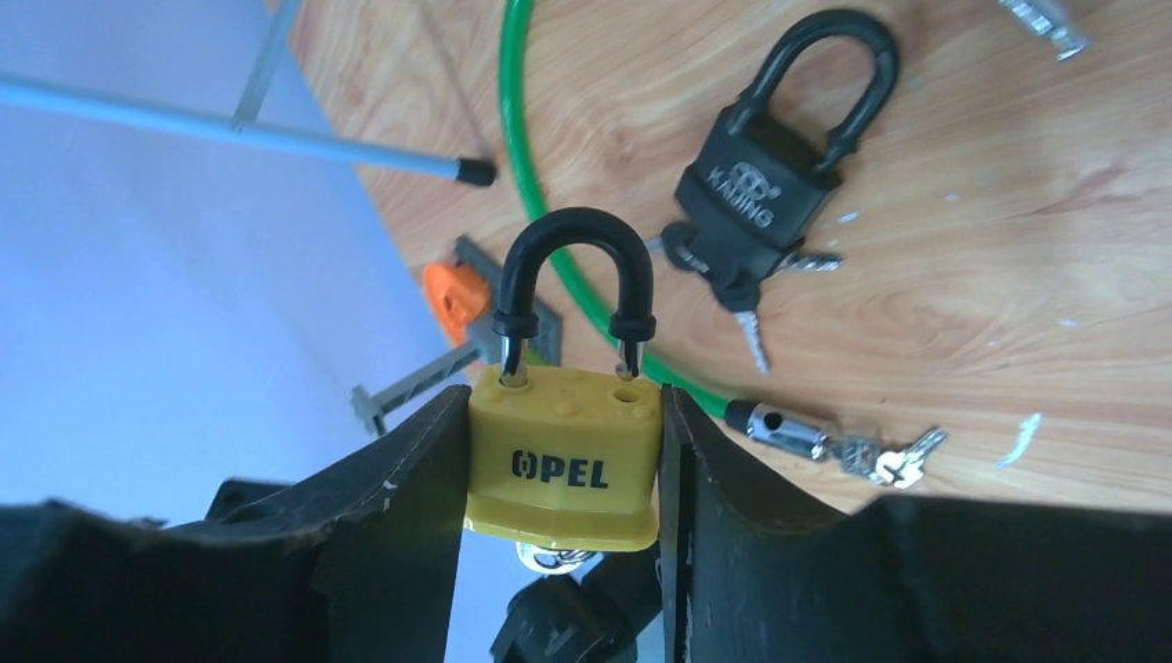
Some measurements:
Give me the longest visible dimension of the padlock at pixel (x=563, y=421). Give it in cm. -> 7.5
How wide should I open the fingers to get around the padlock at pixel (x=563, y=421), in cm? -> 3.9
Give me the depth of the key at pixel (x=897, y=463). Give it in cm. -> 26.1
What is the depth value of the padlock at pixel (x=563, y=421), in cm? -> 12.7
